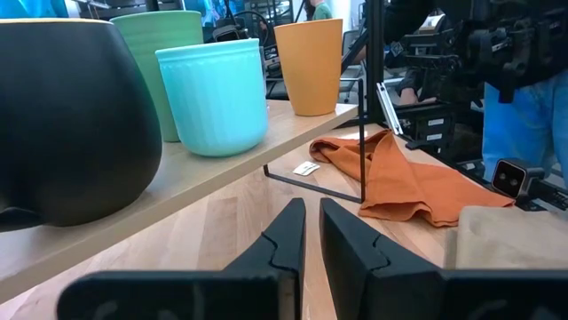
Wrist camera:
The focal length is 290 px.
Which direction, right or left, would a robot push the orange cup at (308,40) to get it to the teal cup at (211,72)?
left
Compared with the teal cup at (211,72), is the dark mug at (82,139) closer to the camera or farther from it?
closer
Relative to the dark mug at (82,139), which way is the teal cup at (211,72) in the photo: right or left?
right
